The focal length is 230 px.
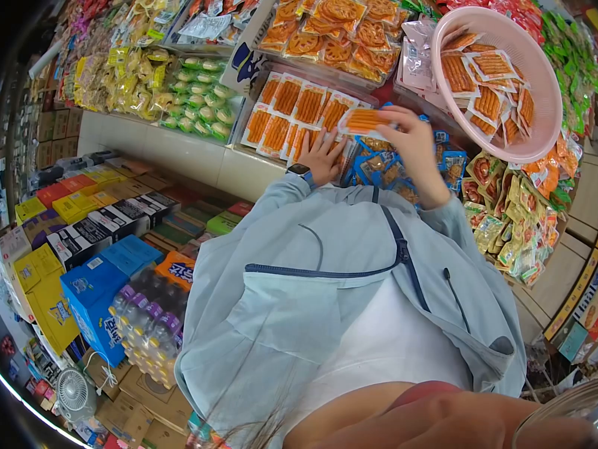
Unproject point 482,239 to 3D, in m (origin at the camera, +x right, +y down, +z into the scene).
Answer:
(0.512, 0.039, 0.498)

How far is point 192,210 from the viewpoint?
126.1cm

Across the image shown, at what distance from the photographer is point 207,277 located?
256 mm

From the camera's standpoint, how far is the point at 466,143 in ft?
1.61

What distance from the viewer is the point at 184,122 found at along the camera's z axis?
23.21 inches

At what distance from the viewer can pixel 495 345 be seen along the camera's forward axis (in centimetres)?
10.4

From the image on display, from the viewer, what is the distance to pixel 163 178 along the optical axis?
148.3 cm

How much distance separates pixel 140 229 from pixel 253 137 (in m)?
0.77

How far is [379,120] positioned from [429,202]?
15.9 centimetres

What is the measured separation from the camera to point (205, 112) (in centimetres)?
56.5

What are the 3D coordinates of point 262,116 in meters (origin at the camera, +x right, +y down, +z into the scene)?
(-0.098, -0.280, 0.550)

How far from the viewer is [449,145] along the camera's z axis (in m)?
0.46

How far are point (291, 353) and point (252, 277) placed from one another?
0.07m

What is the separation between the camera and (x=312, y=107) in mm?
532

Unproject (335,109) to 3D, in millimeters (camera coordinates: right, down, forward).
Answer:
(85, -285, 519)

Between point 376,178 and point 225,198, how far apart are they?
47.92 inches

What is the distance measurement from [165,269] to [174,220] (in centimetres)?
45.3
